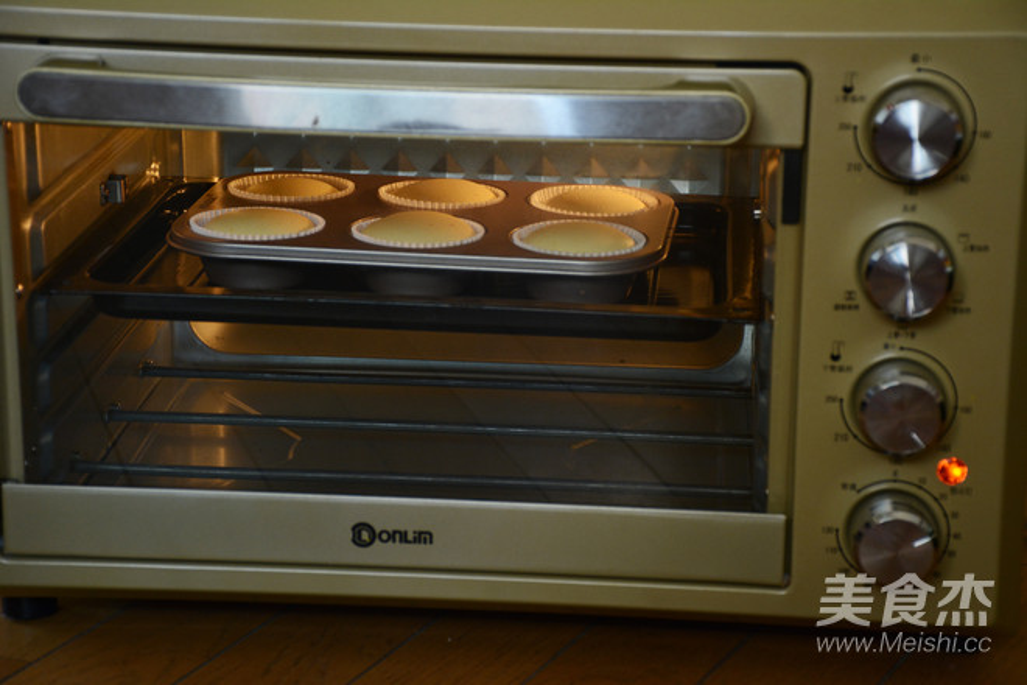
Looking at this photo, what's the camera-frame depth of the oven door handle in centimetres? Depth: 90.0cm.
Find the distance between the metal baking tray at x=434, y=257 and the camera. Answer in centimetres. 98.9cm from the camera.
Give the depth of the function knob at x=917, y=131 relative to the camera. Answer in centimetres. It's 89.1cm away.
